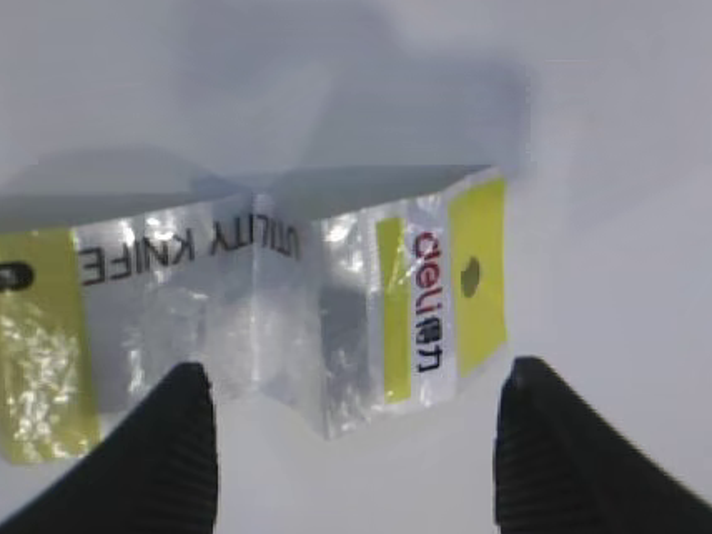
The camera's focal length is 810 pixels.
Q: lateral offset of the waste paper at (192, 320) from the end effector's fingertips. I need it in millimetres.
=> Roughly 27mm to the left for the waste paper at (192, 320).
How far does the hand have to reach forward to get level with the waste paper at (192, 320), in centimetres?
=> The waste paper at (192, 320): 2.2cm.
